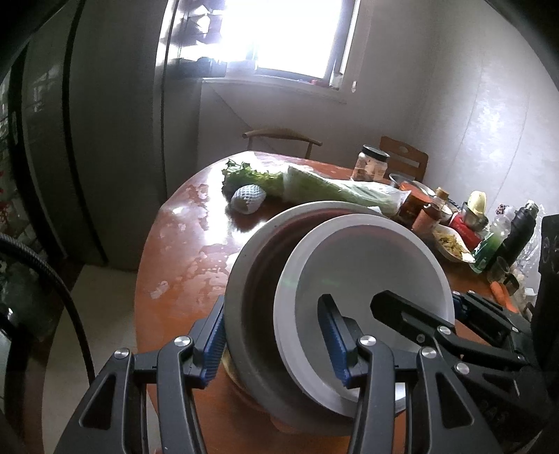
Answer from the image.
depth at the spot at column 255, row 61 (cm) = 93.4
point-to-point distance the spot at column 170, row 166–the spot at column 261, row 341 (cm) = 97.7
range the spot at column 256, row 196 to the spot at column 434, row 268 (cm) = 33.5
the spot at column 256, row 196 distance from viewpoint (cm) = 39.7
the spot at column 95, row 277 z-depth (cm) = 96.0
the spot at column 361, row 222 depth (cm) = 11.6
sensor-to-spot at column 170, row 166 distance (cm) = 84.8
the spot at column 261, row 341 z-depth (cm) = 10.3
